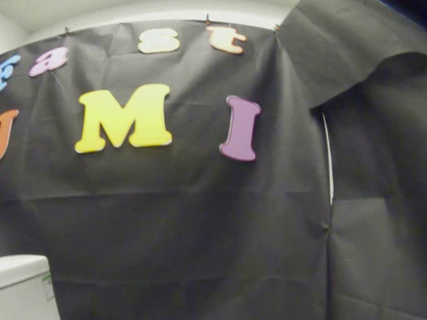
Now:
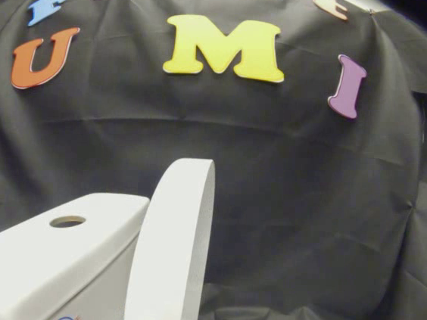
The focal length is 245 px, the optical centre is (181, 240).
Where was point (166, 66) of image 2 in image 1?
[78, 146]
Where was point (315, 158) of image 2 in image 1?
[217, 208]
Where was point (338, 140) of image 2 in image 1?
[241, 185]
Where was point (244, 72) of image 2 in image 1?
[137, 141]
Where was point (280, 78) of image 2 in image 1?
[168, 139]
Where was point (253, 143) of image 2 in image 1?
[156, 206]
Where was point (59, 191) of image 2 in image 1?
hidden
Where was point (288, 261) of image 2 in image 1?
[219, 310]
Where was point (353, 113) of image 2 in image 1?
[250, 154]
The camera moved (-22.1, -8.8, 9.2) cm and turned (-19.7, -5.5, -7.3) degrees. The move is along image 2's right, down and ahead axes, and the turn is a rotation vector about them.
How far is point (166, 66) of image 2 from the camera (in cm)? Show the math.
Same point in image 1: (78, 146)
Lens distortion: too large to triangulate
Depth ≈ 62.3 cm
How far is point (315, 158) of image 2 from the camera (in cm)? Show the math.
Same point in image 1: (217, 208)
Lens distortion: too large to triangulate
Depth ≈ 75.1 cm
